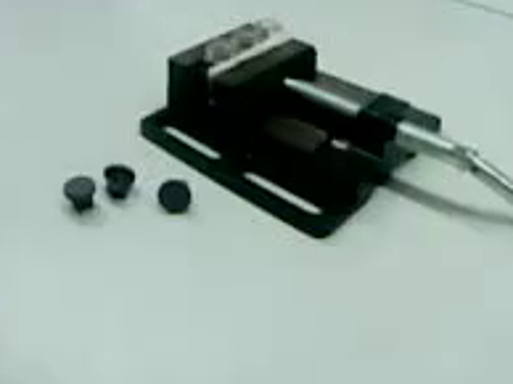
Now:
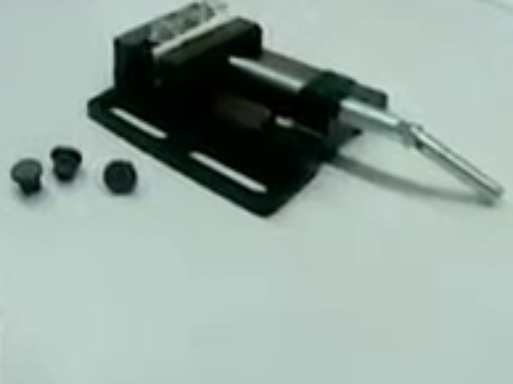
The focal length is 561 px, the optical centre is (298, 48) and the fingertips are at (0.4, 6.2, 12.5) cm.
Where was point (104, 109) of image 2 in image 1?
[157, 128]
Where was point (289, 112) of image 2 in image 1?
[345, 134]
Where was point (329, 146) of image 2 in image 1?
[383, 170]
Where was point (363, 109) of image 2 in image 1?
[418, 133]
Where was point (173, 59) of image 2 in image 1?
[227, 80]
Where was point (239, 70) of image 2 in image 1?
[294, 91]
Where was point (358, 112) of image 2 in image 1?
[413, 136]
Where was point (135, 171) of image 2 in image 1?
[189, 190]
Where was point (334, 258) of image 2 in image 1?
[383, 278]
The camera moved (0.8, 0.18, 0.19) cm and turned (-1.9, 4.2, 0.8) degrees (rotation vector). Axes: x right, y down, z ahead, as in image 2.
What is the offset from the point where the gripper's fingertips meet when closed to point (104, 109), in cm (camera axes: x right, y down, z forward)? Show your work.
Same point in image 1: (157, 128)
Lens distortion: too large to triangulate
Depth by eye ≈ 32.8 cm
Right of the camera ≈ -11.9 cm
Down from the camera ≈ 3.7 cm
Offset = (right, down, depth) − fingertips = (-11.9, 3.7, 32.8) − (0.4, 6.2, 12.5) = (-12.3, -2.5, 20.3) cm
Between the fingers? no
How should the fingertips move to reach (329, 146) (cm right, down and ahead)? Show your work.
Same point in image 1: (383, 170)
Lens distortion: too large to triangulate
Depth by eye ≈ 30.5 cm
Right of the camera = (x − centre x) × depth / focal length = (329 − 298) × 30.5 / 561 = 1.7 cm
Down from the camera = (y − centre y) × depth / focal length = (146 − 48) × 30.5 / 561 = 5.3 cm
Offset = (right, down, depth) − fingertips = (1.7, 5.3, 30.5) − (0.4, 6.2, 12.5) = (1.3, -0.9, 18.0) cm
Between the fingers? no
